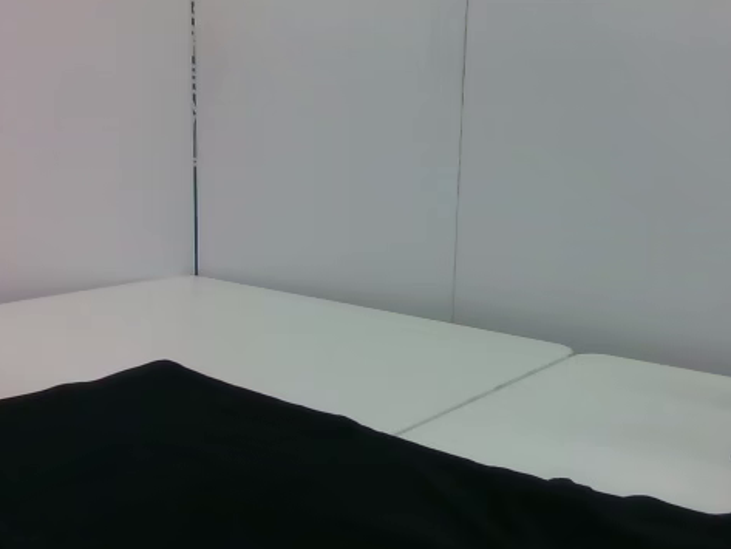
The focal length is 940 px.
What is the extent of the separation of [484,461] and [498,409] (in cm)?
12.3

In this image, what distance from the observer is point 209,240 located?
1.272 meters

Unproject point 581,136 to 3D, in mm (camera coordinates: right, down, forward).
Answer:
(227, -144, 984)

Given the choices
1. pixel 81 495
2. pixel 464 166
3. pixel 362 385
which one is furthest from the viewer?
pixel 464 166

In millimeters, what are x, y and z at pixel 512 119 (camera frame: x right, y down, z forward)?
(160, -169, 1025)

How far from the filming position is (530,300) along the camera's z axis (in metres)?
1.043

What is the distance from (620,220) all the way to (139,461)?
569 millimetres

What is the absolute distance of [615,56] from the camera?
95.2cm

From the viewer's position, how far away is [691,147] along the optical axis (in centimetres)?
92.2

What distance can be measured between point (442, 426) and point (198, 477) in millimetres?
204

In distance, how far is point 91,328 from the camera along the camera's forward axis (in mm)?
989

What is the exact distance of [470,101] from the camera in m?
1.047

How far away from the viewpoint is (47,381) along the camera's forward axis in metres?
0.811

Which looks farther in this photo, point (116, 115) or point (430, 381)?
point (116, 115)

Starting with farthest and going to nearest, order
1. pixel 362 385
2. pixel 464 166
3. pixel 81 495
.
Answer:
pixel 464 166
pixel 362 385
pixel 81 495

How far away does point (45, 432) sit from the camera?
67.3cm

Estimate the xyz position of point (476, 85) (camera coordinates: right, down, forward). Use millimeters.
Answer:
(123, -208, 1041)

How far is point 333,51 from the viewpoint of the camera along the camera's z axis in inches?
44.41

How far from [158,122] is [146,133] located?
22mm

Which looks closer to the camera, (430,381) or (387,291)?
(430,381)

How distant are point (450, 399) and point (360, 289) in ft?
1.304

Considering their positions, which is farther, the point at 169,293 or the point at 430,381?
the point at 169,293

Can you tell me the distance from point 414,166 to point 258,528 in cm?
63.6
